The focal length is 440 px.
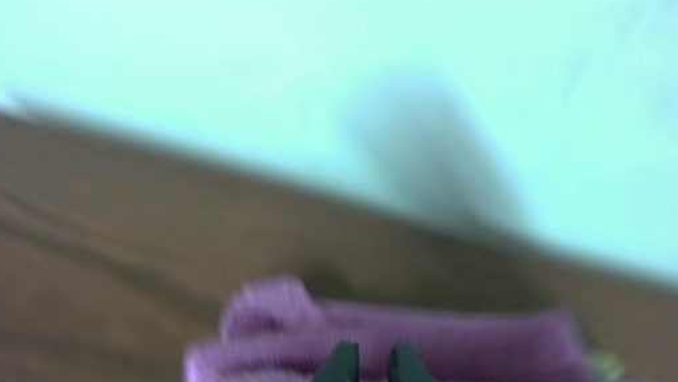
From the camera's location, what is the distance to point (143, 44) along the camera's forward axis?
0.274 m

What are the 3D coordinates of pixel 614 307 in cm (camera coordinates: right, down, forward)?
(15.3, 6.5, 22.5)

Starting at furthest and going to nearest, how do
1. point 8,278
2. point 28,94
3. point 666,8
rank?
point 28,94 > point 8,278 > point 666,8

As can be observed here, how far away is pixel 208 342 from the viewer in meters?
0.217

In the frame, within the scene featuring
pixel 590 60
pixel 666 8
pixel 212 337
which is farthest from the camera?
pixel 212 337

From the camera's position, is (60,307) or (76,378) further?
(60,307)

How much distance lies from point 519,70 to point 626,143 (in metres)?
0.070

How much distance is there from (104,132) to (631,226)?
34.6cm

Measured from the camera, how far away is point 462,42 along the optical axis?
0.210m

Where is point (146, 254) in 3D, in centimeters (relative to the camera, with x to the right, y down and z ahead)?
(-10.7, 3.5, 24.8)

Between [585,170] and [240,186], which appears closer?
[585,170]

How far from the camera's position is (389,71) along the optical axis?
0.236 m

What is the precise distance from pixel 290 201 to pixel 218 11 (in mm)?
112

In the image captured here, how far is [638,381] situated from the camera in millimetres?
202

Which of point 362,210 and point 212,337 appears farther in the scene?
point 362,210

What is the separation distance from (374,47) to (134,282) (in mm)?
178

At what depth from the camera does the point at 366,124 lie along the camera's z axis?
0.267 m

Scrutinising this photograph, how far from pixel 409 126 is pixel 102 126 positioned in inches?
8.37

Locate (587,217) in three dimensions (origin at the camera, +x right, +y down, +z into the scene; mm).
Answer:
(152, 16, 253)

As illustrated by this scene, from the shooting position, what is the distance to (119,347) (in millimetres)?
216

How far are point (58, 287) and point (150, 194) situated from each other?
7.0cm

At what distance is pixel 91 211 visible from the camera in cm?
26.5

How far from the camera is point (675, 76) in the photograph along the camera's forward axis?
18.5cm
